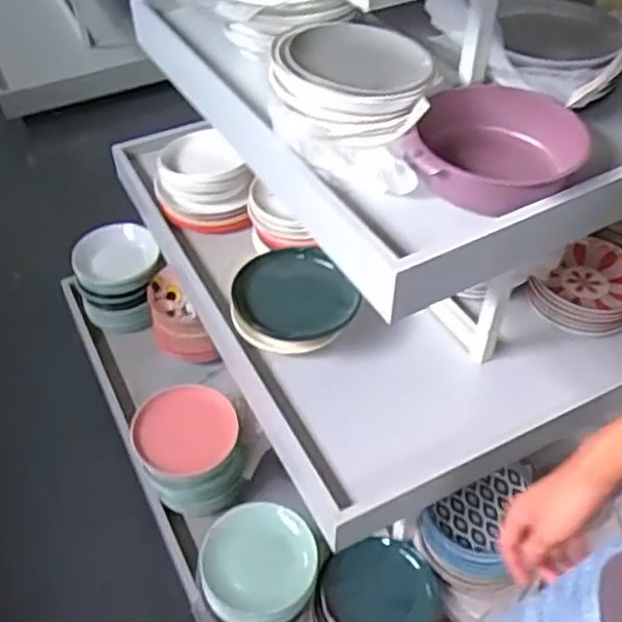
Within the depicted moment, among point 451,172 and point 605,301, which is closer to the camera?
point 451,172

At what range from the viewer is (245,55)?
101.8 cm

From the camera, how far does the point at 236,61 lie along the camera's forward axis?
1.041m

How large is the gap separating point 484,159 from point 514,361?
0.394 m

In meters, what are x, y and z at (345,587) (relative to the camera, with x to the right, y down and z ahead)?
(0.057, 0.460, 1.198)

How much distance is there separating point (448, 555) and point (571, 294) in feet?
1.561

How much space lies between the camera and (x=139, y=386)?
159.0 cm

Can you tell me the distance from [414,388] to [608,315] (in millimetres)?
336

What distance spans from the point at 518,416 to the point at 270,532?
1.456ft

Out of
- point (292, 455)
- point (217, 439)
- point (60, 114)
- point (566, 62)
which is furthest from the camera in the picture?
point (60, 114)

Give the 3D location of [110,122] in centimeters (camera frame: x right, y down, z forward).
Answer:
(-75.3, -70.7, 264.4)

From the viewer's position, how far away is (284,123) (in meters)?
0.943

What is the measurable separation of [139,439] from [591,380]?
794 mm

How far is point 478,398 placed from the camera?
111.8 cm

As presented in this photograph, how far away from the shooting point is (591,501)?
60.8 cm

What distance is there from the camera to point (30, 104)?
2473 millimetres

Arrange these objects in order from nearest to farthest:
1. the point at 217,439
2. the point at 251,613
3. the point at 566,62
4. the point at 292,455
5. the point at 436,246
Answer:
the point at 436,246 < the point at 566,62 < the point at 292,455 < the point at 251,613 < the point at 217,439

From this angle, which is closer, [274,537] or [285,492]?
[274,537]

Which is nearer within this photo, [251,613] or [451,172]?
[451,172]

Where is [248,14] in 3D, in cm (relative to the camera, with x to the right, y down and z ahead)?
(-8.4, -40.0, 95.2)

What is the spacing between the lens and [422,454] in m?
1.039

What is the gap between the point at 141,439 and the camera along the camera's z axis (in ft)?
4.337

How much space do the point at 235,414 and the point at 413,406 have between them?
0.410 m
